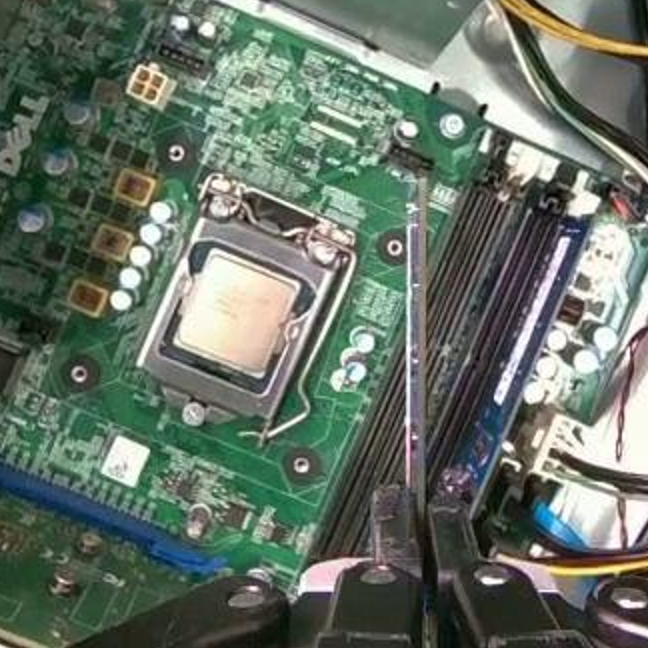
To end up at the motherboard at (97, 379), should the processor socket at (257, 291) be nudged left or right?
left
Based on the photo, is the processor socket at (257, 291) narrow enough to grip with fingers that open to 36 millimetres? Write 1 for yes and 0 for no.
0
